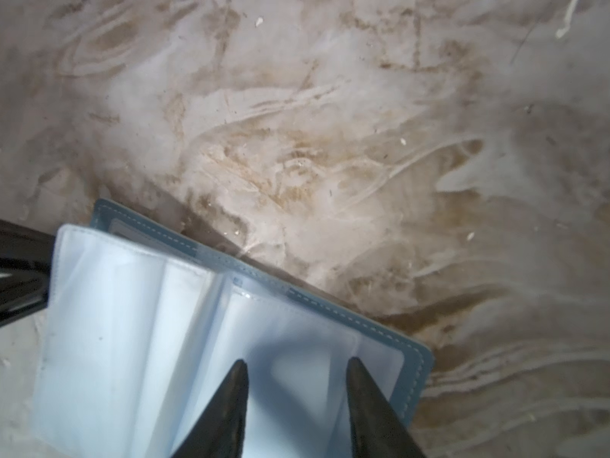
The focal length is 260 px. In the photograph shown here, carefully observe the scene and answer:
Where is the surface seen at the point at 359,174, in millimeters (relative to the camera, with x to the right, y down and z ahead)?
(21, -20, 101)

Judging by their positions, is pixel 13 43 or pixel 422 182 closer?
pixel 422 182

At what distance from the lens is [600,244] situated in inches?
3.43

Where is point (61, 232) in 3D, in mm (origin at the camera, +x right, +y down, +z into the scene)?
(-90, 1, 92)

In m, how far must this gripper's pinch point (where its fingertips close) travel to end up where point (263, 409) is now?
0.022

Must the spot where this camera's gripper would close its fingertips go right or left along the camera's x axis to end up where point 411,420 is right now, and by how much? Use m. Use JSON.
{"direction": "right", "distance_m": 0.042}

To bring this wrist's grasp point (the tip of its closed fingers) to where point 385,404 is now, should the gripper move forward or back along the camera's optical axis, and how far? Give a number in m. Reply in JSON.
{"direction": "back", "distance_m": 0.023}

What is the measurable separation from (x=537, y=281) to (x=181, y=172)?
14.4 cm

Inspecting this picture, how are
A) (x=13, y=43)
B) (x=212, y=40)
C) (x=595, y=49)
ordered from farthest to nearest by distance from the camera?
(x=13, y=43)
(x=212, y=40)
(x=595, y=49)

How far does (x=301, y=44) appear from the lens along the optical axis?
4.08 inches

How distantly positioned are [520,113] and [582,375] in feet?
0.278

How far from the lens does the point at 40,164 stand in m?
0.129

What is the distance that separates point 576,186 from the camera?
8.8 cm

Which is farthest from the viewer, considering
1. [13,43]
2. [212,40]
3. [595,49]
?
[13,43]

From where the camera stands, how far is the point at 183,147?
11.4cm

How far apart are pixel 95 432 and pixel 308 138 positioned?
0.143m

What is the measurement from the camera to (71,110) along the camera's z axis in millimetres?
125

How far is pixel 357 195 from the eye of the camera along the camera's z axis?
0.101 meters

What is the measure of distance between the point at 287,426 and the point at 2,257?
0.113 meters

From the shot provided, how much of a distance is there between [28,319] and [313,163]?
6.61 inches

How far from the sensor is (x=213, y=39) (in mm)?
110

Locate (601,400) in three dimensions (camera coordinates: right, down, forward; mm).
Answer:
(98, 53, 88)

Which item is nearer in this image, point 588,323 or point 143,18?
point 588,323

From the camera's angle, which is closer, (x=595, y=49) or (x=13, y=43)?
(x=595, y=49)

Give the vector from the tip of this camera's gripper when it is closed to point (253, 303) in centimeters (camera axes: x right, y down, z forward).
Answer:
(-1.9, -2.2, 0.8)

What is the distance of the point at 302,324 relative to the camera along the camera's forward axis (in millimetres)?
101
